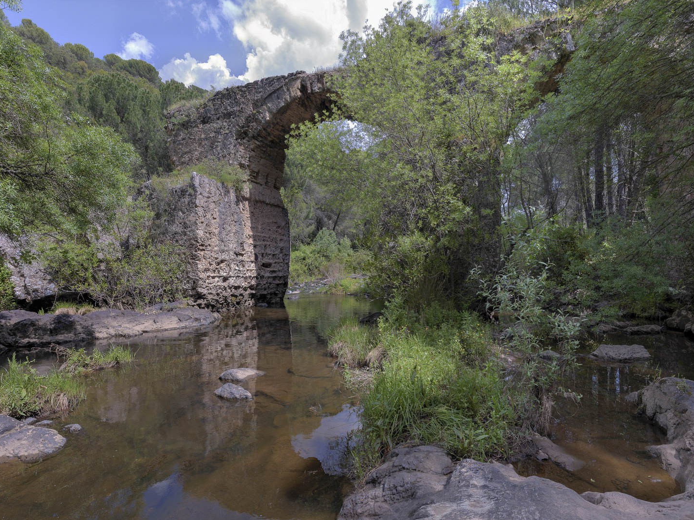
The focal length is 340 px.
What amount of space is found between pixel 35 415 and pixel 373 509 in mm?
4544

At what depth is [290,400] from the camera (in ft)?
15.5

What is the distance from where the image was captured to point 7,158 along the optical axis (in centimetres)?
603

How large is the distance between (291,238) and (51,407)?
21.0 m

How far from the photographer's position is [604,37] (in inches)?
189

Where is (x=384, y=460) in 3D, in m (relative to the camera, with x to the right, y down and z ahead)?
(0.32, 1.72, 2.94)

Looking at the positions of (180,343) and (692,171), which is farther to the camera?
(180,343)

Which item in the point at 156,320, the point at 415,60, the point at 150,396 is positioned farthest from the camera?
the point at 156,320

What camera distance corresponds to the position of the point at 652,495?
8.42 feet

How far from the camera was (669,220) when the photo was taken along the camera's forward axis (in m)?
5.06

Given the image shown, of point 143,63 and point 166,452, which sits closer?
point 166,452

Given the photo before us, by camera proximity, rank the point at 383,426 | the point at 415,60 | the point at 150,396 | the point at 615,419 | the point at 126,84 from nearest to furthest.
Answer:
the point at 383,426 < the point at 615,419 < the point at 150,396 < the point at 415,60 < the point at 126,84

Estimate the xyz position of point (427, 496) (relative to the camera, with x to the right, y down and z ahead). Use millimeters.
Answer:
(507, 1487, 2157)

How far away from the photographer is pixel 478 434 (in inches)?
117

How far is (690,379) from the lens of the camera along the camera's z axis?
470 cm

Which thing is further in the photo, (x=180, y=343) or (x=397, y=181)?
(x=180, y=343)

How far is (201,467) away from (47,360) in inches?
214

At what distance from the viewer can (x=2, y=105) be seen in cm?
565

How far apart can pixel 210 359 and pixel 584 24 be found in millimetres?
8740

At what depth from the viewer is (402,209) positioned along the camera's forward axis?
6.83 meters

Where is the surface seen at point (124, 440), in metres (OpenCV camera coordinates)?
(-2.43, 1.97, 3.76)

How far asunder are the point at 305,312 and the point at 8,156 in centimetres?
864

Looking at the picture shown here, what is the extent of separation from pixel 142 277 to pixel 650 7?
38.4 feet
